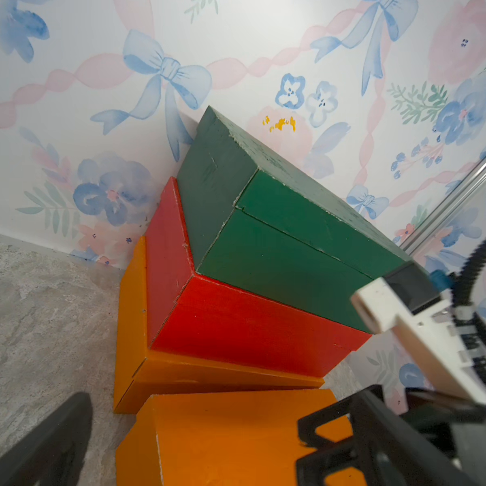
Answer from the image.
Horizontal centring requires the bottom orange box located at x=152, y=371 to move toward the right.
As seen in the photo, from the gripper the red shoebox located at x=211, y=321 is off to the left.
